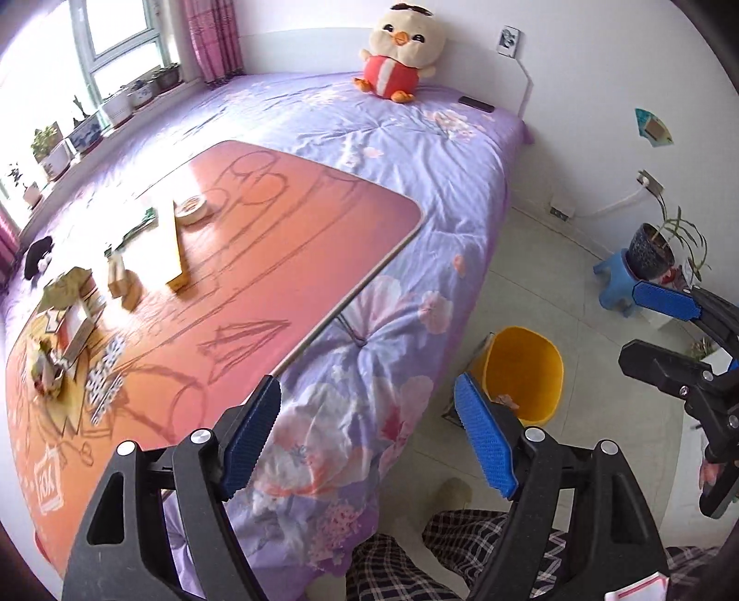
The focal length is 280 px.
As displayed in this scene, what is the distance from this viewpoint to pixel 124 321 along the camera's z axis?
0.598 feet

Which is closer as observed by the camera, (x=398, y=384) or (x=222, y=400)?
(x=222, y=400)

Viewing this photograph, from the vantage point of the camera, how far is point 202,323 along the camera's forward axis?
18.2cm

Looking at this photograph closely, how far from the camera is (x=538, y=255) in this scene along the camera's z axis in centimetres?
119.8

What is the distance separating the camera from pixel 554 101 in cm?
79.4

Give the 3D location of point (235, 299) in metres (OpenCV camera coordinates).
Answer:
(-0.098, -0.003, 0.193)

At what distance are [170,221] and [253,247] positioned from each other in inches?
5.08

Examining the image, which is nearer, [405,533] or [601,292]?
[405,533]

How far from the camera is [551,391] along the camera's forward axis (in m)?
0.552

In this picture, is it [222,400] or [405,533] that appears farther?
[405,533]

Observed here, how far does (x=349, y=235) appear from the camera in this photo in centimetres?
22.6

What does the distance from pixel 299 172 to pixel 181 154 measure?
3.303 ft

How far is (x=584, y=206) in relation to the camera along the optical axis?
1089 millimetres

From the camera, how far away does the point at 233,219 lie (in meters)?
0.245

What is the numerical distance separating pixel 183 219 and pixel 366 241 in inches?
7.68

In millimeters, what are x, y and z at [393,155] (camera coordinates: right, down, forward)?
(75, -435, 748)

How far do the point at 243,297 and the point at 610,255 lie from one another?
1.799 meters

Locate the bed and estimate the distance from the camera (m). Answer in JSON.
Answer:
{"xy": [415, 152], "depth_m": 0.754}
